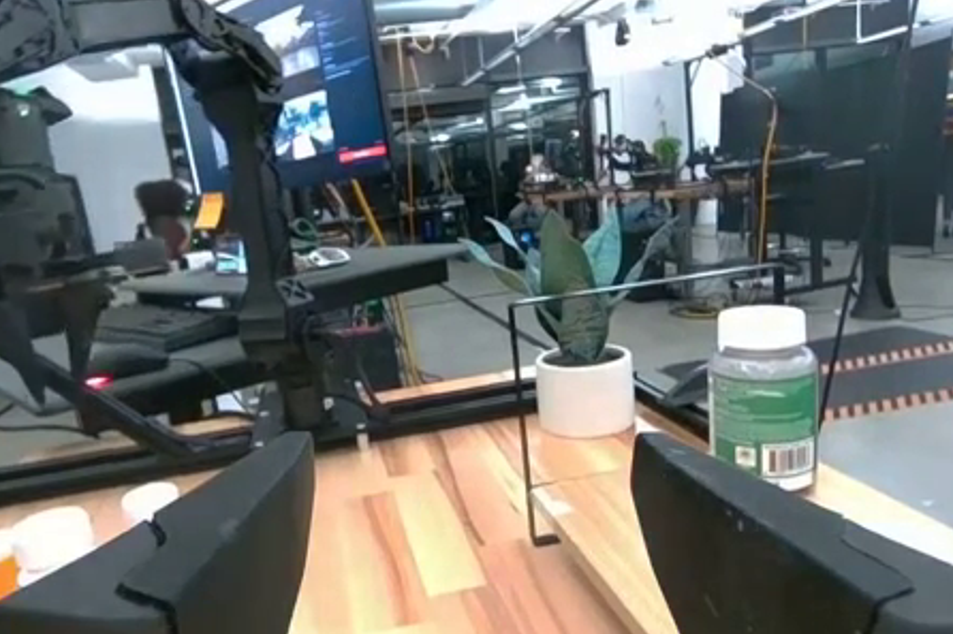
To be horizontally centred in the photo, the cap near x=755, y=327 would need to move left.
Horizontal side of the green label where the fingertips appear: left
